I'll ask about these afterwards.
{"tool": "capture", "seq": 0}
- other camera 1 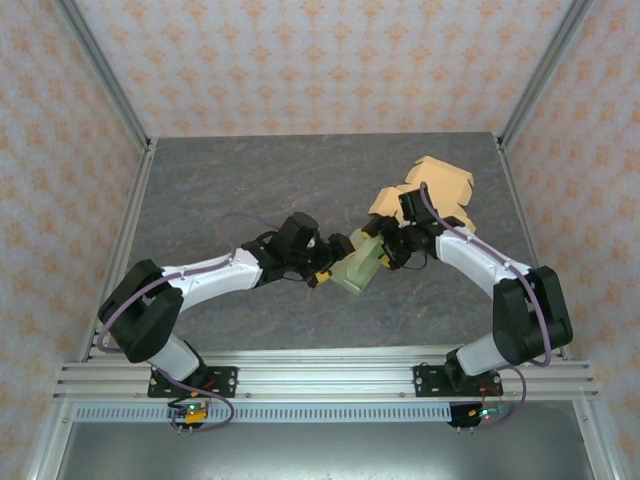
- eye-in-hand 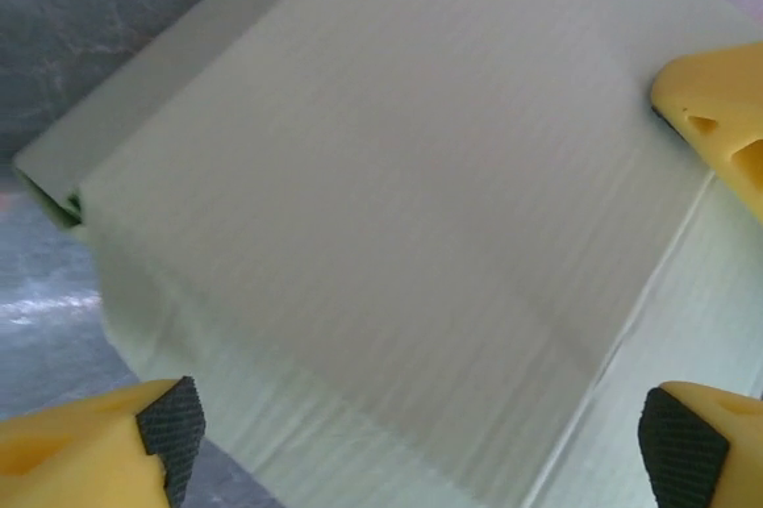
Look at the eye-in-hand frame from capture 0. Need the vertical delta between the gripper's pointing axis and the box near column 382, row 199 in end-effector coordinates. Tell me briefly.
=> About 3.0cm up.
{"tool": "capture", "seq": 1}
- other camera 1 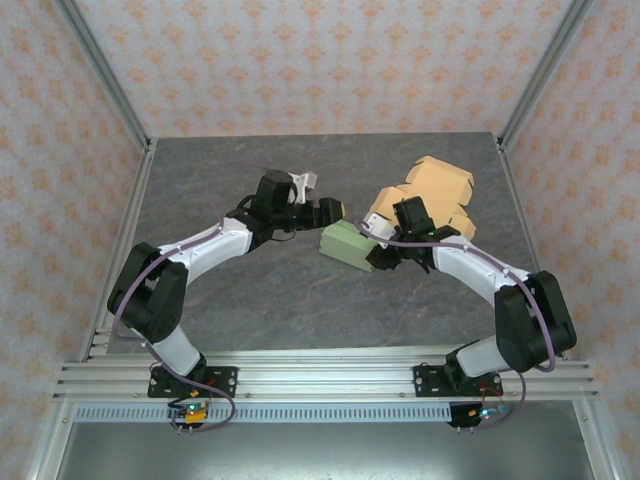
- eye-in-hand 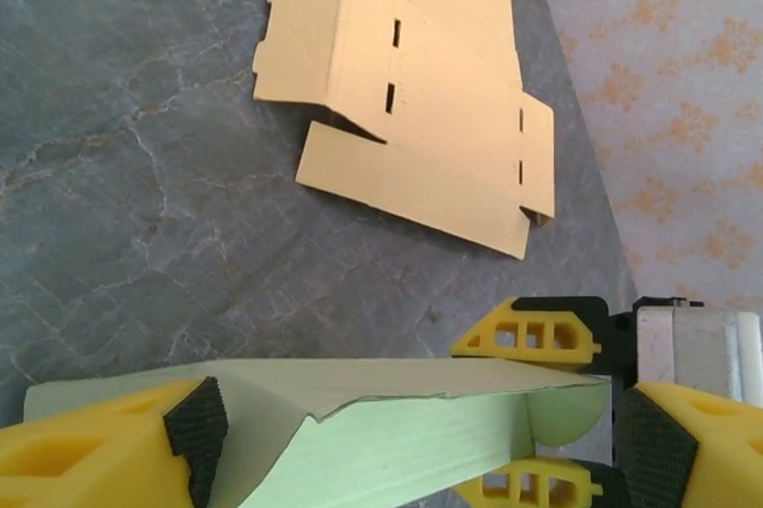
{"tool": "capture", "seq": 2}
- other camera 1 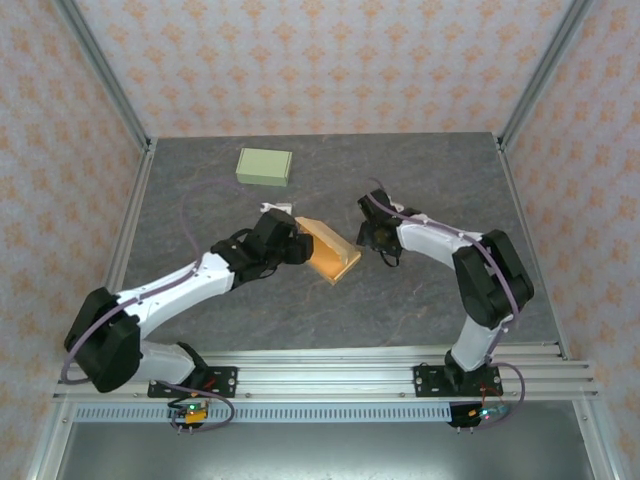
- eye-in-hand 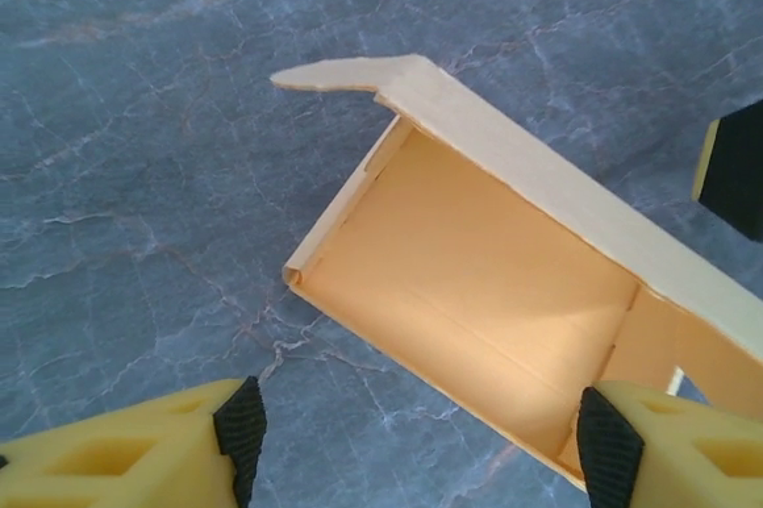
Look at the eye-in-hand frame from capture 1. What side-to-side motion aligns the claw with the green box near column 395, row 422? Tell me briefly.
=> 0.7cm to the left.
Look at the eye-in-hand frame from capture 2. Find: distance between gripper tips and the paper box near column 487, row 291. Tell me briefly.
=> About 15.0cm from the paper box near column 487, row 291.
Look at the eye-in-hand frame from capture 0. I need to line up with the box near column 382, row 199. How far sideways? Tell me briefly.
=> Roughly 0.8cm to the left.
